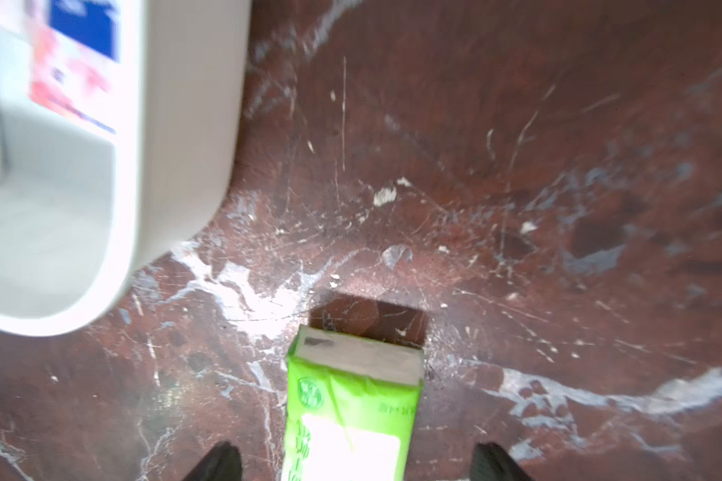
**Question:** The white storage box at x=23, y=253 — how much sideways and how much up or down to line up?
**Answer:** Left 11.9 cm, up 3.5 cm

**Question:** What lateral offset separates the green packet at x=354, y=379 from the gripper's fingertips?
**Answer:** Left 0.1 cm

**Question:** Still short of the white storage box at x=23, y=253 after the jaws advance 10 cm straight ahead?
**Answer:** No

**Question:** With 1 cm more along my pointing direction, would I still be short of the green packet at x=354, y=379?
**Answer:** Yes

